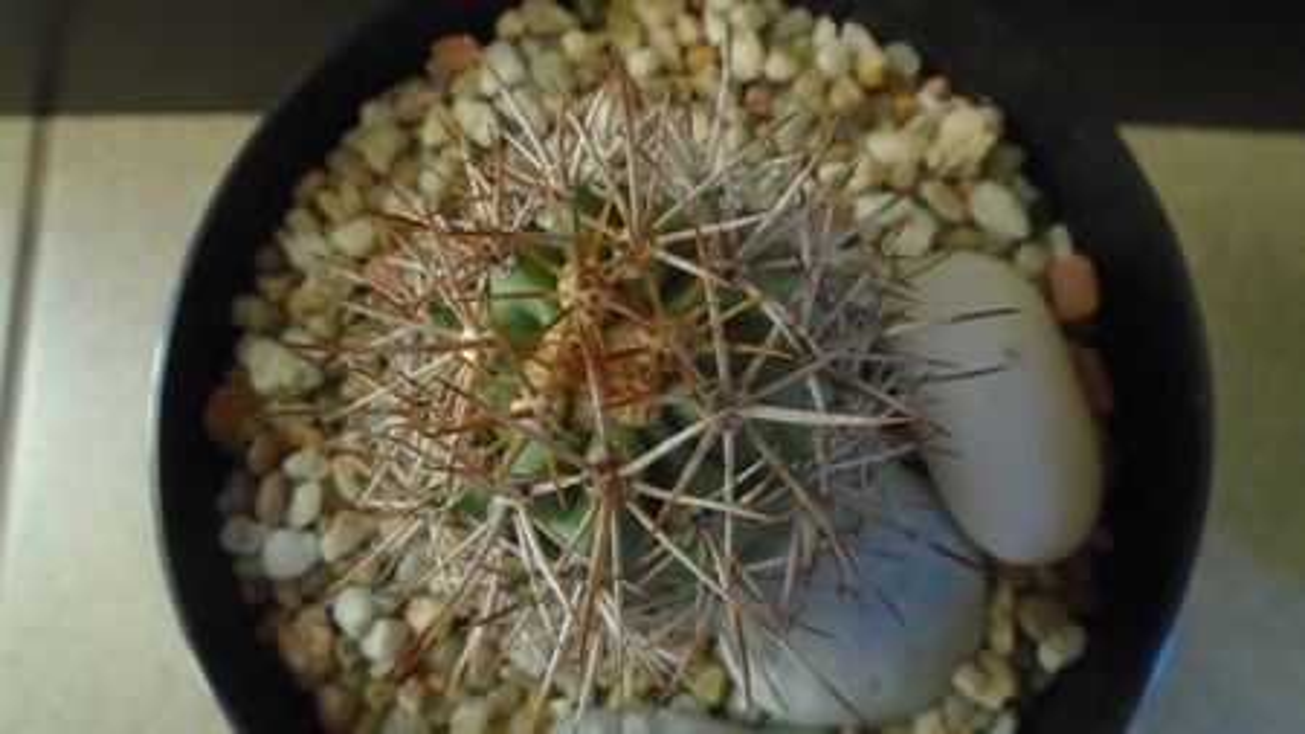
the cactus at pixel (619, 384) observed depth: 11.0 inches.
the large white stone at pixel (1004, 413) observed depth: 14.2 inches.
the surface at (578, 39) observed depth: 15.5 inches.
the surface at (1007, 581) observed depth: 14.7 inches.
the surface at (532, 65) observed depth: 15.4 inches.
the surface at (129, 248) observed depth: 17.1 inches.
